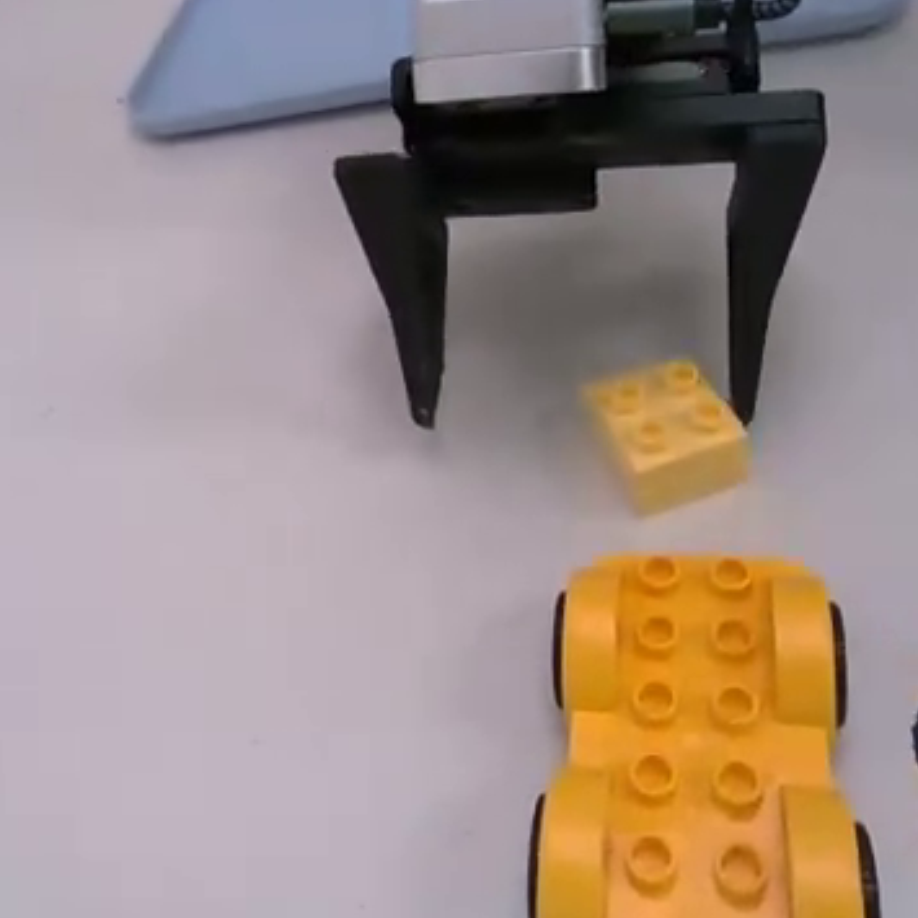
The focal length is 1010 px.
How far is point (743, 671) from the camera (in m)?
0.213
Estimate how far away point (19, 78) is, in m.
0.602
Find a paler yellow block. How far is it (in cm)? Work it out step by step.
Location: (673, 435)
Opposite edges: (646, 368), (697, 496)
Apparent size = √((697 - 646)² + (496 - 368)²) = 138 px
Real size ≈ 3.9 cm
Depth = focal length × real size / apparent size = 1010 × 3.9 / 138 = 28.5 cm
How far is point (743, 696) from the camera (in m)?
0.208
